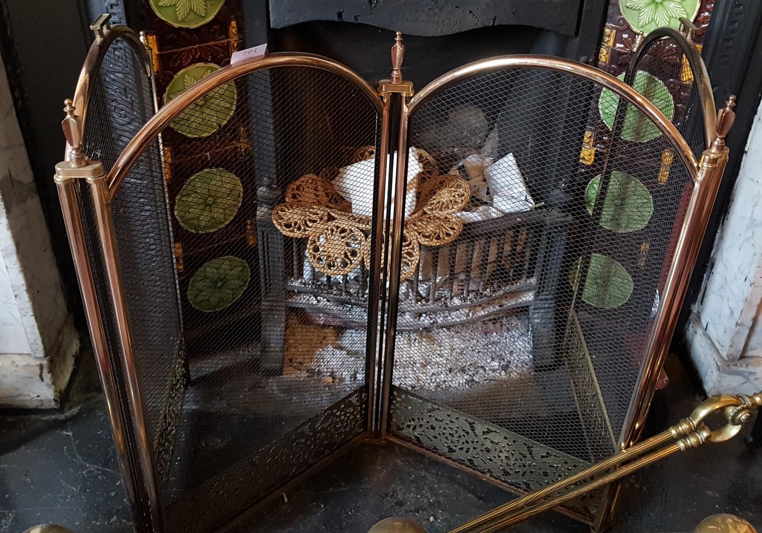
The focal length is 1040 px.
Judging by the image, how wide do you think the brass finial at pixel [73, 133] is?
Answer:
0.02 m
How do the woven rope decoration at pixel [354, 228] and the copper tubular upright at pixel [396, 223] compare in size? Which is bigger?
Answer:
the copper tubular upright
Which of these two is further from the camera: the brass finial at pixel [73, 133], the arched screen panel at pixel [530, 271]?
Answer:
the arched screen panel
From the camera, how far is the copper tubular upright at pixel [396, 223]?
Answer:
1.42 m
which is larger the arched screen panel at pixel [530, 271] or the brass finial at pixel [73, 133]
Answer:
the arched screen panel
